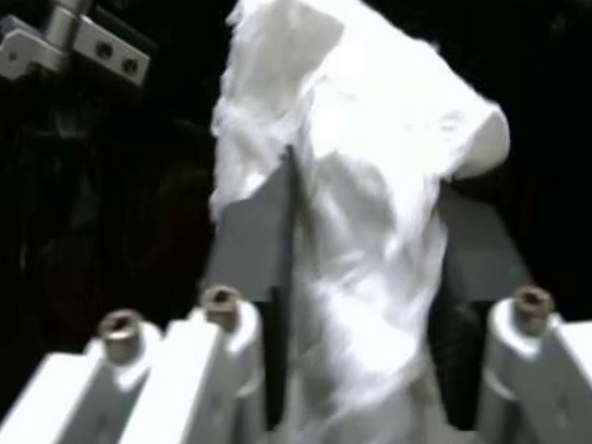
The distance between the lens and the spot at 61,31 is 17.4 centimetres.
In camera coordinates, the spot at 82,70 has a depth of 18.8 centimetres.
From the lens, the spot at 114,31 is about 18.5 centimetres away.
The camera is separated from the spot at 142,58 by 18.8 centimetres.
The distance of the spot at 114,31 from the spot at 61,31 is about 1.9 centimetres.
